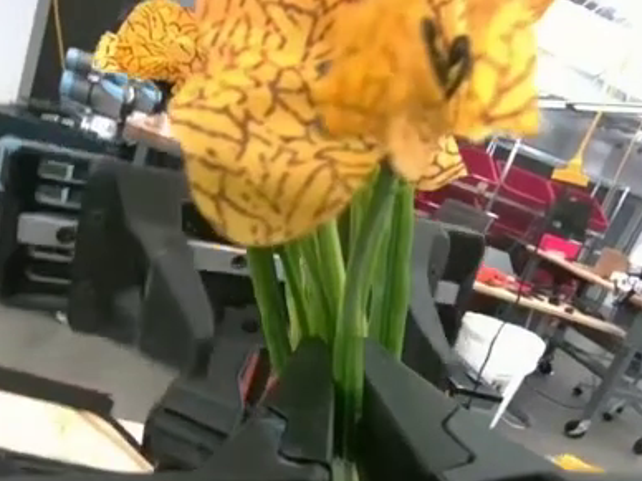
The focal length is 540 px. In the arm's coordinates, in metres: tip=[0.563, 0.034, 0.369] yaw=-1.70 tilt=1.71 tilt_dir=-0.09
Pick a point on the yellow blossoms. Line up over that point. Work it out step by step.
Yellow blossoms: pixel (320, 81)
Spot straight below the gripper: (340, 357)
Offset right in the image ~ -0.022 m
Offset up in the image ~ -0.027 m, ignoring height (the point only appears above the landing spot because of the viewpoint)
Image right, in the arm's axes = (cos(yaw), sin(yaw)) = (cos(-1.70), sin(-1.70)) = (-0.129, -0.992)
Image up, in the arm's axes = (-sin(yaw), cos(yaw)) = (0.992, -0.129)
Move = offset right * image right + offset up * image up = -0.022 * (-0.129, -0.992) + (-0.027) * (0.992, -0.129) = (-0.024, 0.025) m
Target = tip + move = (0.563, 0.034) + (-0.024, 0.025) = (0.539, 0.059) m
Distance to move = sqrt((-0.024)**2 + 0.025**2) = 0.035 m
Lined up already (within 0.02 m)? 0.035 >= 0.02, so no
